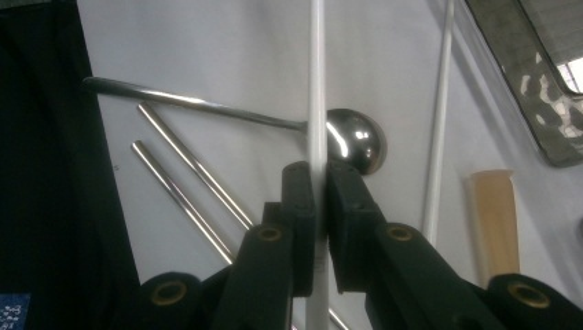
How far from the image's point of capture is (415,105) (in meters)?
0.18

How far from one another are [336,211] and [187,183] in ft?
0.35

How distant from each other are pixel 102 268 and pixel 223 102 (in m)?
0.15

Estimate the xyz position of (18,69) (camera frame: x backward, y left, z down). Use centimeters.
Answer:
(-21.6, 19.8, -7.0)

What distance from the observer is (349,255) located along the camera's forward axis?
0.08 meters

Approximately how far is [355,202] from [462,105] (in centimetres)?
14.9

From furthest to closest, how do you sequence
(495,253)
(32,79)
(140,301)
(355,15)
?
(32,79) > (355,15) > (495,253) > (140,301)

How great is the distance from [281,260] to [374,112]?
5.59 inches

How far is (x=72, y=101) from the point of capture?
218 millimetres

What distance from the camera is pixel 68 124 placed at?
211 millimetres

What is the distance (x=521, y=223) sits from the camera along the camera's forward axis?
17.3cm

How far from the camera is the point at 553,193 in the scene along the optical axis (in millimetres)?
178

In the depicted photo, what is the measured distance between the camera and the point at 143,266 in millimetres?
156

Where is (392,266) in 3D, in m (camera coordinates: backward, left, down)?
(-0.061, -0.021, 0.021)

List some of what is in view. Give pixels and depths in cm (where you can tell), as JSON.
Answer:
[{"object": "metal spoon", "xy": [354, 145], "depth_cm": 17.0}, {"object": "white chopstick", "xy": [316, 103]}]

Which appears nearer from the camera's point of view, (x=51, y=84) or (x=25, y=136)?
(x=25, y=136)

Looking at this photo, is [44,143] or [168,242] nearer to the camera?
[168,242]

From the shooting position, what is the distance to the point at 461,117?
184mm
